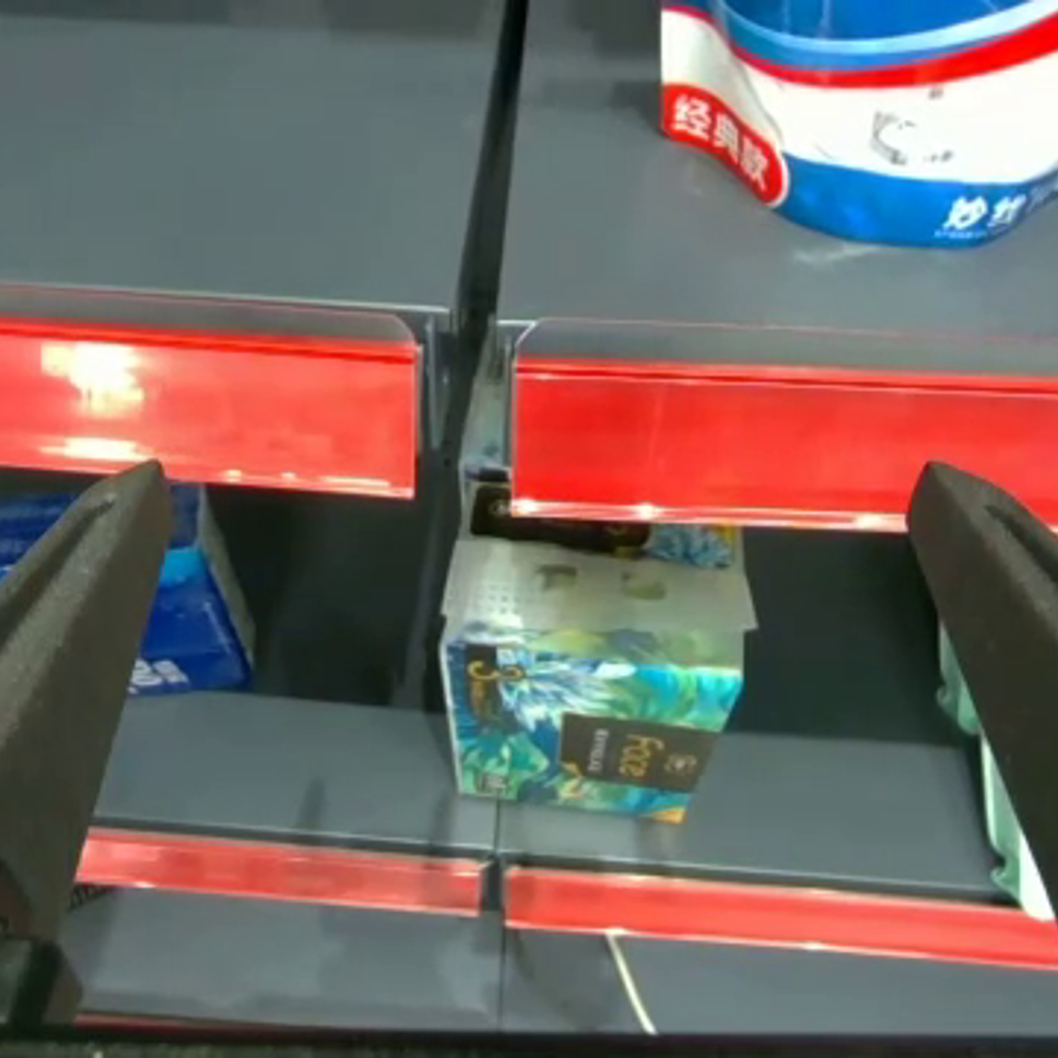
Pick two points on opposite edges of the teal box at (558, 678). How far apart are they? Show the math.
True size: about 13.0 cm
Endpoints: (445, 681), (742, 674)
Size in the image = sqrt((742 - 445)^2 + (681 - 674)^2) = 297 px
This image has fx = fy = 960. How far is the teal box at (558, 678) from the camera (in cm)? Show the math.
Distance = focal length * true size / size in the image = 960 * 13.0 / 297 = 42.0 cm
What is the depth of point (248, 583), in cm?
64.5
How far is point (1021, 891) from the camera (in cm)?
50.0
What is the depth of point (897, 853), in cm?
53.8
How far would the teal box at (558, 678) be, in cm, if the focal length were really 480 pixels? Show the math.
Distance = focal length * true size / size in the image = 480 * 13.0 / 297 = 21.0 cm
